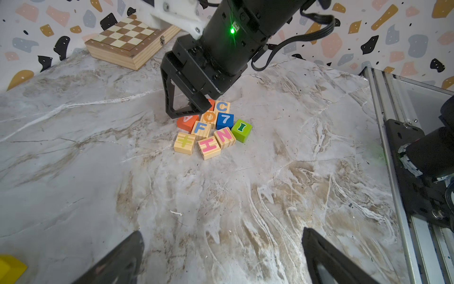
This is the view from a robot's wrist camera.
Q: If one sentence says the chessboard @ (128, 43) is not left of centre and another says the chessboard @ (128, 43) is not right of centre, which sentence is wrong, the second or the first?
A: the first
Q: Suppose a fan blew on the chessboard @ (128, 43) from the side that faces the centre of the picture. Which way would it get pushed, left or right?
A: left
